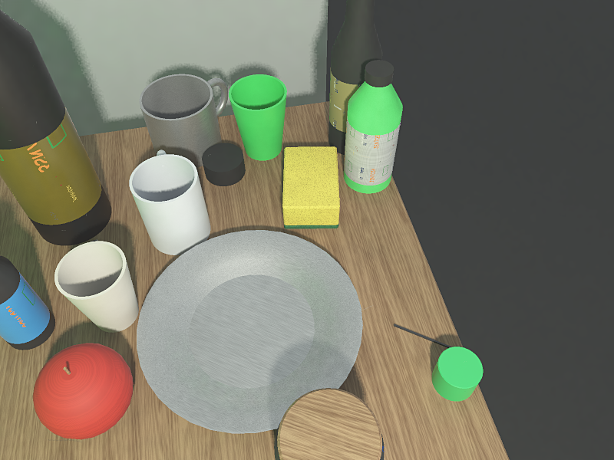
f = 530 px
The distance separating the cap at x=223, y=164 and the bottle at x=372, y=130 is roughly twenty centimetres.
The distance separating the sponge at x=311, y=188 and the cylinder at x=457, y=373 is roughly twenty-six centimetres.
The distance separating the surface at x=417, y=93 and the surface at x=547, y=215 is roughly sixty-six centimetres.
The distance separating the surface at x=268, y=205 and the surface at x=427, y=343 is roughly twenty-five centimetres.
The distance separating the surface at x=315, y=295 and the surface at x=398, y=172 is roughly one hundred twenty centimetres.
